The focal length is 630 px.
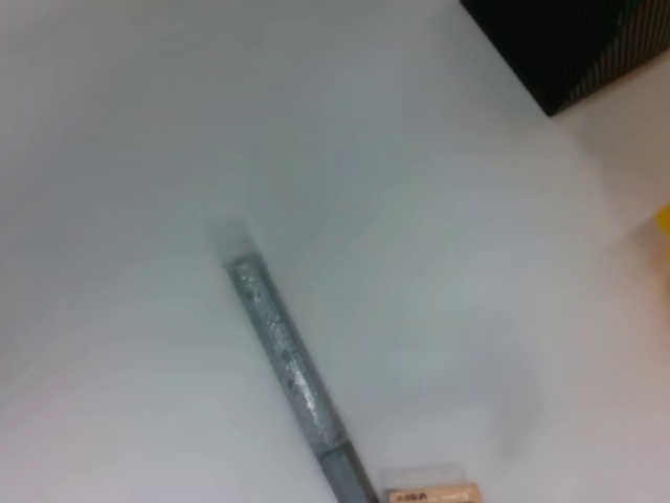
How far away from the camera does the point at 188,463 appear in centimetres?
23.6

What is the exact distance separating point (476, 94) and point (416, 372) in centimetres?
12.6

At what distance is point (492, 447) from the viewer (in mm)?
242

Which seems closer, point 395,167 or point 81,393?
point 81,393

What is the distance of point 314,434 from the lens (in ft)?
0.78

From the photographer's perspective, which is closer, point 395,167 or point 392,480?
point 392,480

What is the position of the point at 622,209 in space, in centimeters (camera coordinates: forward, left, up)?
(27.1, -11.9, 1.9)

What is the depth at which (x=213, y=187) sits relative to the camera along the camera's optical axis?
0.27 m

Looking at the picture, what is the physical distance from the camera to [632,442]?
245 mm

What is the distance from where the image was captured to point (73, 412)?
0.783 feet

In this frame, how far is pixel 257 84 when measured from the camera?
0.917 ft

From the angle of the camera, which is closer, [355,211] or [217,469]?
[217,469]

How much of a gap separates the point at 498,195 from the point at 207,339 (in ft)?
0.44

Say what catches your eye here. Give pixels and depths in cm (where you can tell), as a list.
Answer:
- eraser (429, 493)
- art knife (294, 378): 24.2 cm

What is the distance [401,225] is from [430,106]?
0.06 meters

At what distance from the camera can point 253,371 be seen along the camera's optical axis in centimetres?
24.6

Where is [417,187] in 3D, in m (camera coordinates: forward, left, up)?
(0.269, -0.032, 0.028)

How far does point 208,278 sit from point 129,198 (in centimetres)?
4.8
